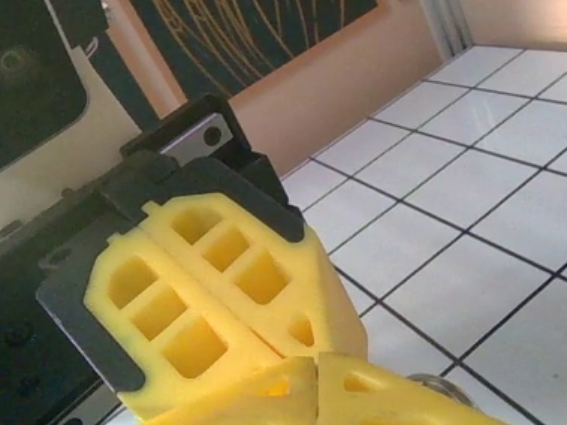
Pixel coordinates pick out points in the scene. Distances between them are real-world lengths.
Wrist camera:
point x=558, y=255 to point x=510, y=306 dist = 6.0 centimeters
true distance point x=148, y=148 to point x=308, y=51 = 66.6 centimeters
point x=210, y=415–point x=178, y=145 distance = 11.0 centimeters
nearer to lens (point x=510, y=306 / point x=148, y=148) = point x=148, y=148
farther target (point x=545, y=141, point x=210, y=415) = point x=545, y=141
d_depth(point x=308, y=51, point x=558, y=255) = 35.2 centimeters
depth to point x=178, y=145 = 17.2 centimeters
